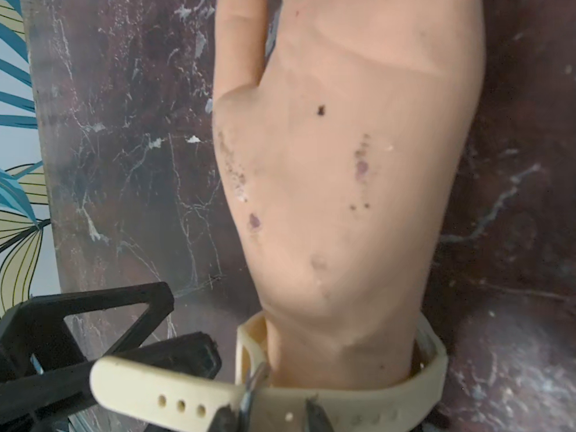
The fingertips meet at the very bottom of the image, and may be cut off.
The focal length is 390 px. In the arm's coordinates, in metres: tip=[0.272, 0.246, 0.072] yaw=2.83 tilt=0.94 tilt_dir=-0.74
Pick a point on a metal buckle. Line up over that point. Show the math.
Metal buckle: at (249, 391)
Going straight down, the gripper lands at: (269, 426)
Gap right in the picture ~ -0.005 m
Gap up in the picture ~ 0.008 m
Picture right, in the arm's axes = (cos(yaw), sin(yaw)) = (cos(2.83), sin(2.83)) = (-0.952, 0.307)
Picture up, in the arm's axes = (-sin(yaw), cos(yaw)) = (-0.307, -0.952)
Move = gap right * picture right + gap up * picture up = -0.005 * (-0.952, 0.307) + 0.008 * (-0.307, -0.952) = (0.002, -0.009) m
Target = tip + move = (0.272, 0.246) + (0.002, -0.009) = (0.274, 0.237) m
Length of the move = sqrt(0.002**2 + (-0.009)**2) = 0.009 m
Already lined up (within 0.02 m)? 0.009 < 0.02, so yes
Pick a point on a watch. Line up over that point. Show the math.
Watch: at (380, 415)
Going straight down, the gripper lands at: (269, 426)
Gap right in the picture ~ 0.015 m
Gap up in the picture ~ 0.000 m
Picture right, in the arm's axes = (cos(yaw), sin(yaw)) = (cos(2.83), sin(2.83)) = (-0.952, 0.307)
Picture up, in the arm's axes = (-sin(yaw), cos(yaw)) = (-0.307, -0.952)
Move = gap right * picture right + gap up * picture up = 0.015 * (-0.952, 0.307) + 0.000 * (-0.307, -0.952) = (-0.014, 0.005) m
Target = tip + move = (0.272, 0.246) + (-0.014, 0.005) = (0.258, 0.251) m
Length of the move = sqrt((-0.014)**2 + 0.005**2) = 0.015 m
Already lined up (within 0.02 m)? 0.015 < 0.02, so yes
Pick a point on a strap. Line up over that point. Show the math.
Strap: at (153, 393)
Going straight down, the gripper lands at: (269, 426)
Gap right in the picture ~ -0.022 m
Gap up in the picture ~ 0.004 m
Picture right, in the arm's axes = (cos(yaw), sin(yaw)) = (cos(2.83), sin(2.83)) = (-0.952, 0.307)
Picture up, in the arm's axes = (-sin(yaw), cos(yaw)) = (-0.307, -0.952)
Move = gap right * picture right + gap up * picture up = -0.022 * (-0.952, 0.307) + 0.004 * (-0.307, -0.952) = (0.020, -0.011) m
Target = tip + move = (0.272, 0.246) + (0.020, -0.011) = (0.292, 0.235) m
Length of the move = sqrt(0.020**2 + (-0.011)**2) = 0.023 m
Already lined up (within 0.02 m)? 0.023 >= 0.02, so no
